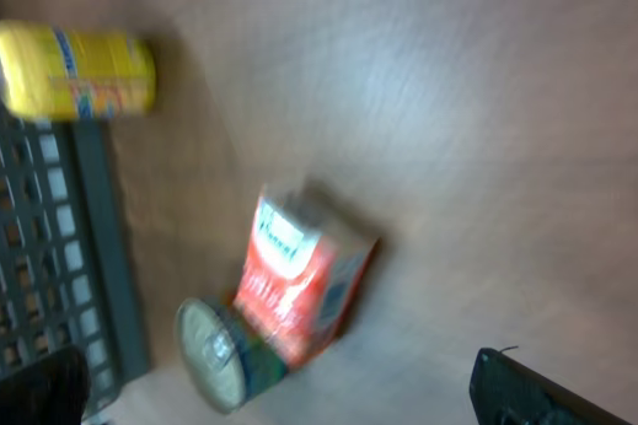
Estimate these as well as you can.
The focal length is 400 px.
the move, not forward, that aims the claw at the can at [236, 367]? 2.5 cm left and 9.7 cm down, roughly.
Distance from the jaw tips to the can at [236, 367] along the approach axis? Something like 9.7 cm.
